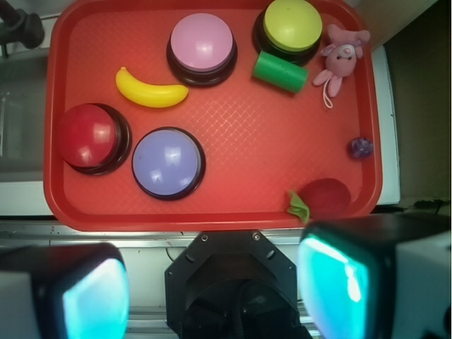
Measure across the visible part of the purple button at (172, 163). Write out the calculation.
True span: about 7.9 cm
Edges: (132, 163), (205, 163)
Span in the image = 205 - 132 = 73 px
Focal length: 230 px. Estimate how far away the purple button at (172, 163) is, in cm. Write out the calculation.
Depth = focal length * true span / span in the image = 230 * 7.9 / 73 = 24.9 cm
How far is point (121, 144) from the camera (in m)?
0.264
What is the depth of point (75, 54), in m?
0.290
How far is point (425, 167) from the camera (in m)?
0.260
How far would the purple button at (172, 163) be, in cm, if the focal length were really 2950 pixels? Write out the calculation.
Depth = focal length * true span / span in the image = 2950 * 7.9 / 73 = 319.2 cm
